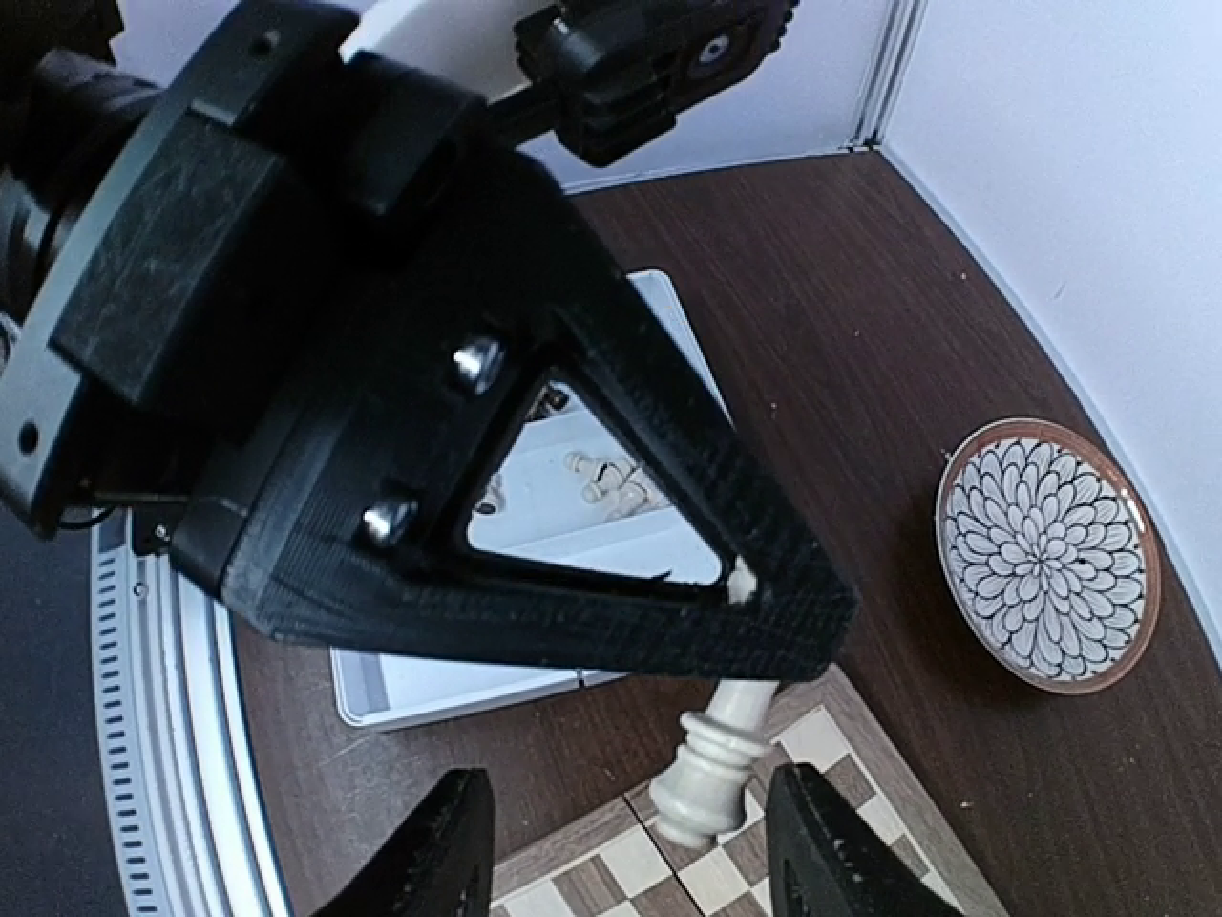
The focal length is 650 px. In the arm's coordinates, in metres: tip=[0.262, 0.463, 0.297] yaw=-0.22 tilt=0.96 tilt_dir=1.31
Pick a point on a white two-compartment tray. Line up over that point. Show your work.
White two-compartment tray: pixel (384, 692)
Where the gripper would land: (631, 800)
Error right in the image ≈ -0.134 m
Error up in the image ≈ 0.064 m
Image right, in the arm's axes = (cos(yaw), sin(yaw)) = (cos(-0.22), sin(-0.22)) = (0.976, -0.218)
Image up, in the arm's axes = (-sin(yaw), cos(yaw)) = (0.218, 0.976)
Move = error right × image right + error up × image up = -0.134 × (0.976, -0.218) + 0.064 × (0.218, 0.976) = (-0.117, 0.092) m
Target = tip + move = (0.262, 0.463) + (-0.117, 0.092) = (0.145, 0.555) m
Distance to move = √((-0.117)² + 0.092²) = 0.149 m
Lined up already (within 0.02 m)? 0.149 ≥ 0.02, so no
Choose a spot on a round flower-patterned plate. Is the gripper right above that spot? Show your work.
Round flower-patterned plate: pixel (1045, 539)
Where the gripper would land: (631, 800)
Error right in the image ≈ 0.323 m
Error up in the image ≈ 0.152 m
Image right, in the arm's axes = (cos(yaw), sin(yaw)) = (cos(-0.22), sin(-0.22)) = (0.976, -0.218)
Image up, in the arm's axes = (-sin(yaw), cos(yaw)) = (0.218, 0.976)
Move = error right × image right + error up × image up = 0.323 × (0.976, -0.218) + 0.152 × (0.218, 0.976) = (0.348, 0.078) m
Target = tip + move = (0.262, 0.463) + (0.348, 0.078) = (0.610, 0.541) m
Distance to move = √(0.348² + 0.078²) = 0.357 m
Lined up (within 0.02 m)? 0.357 ≥ 0.02, so no
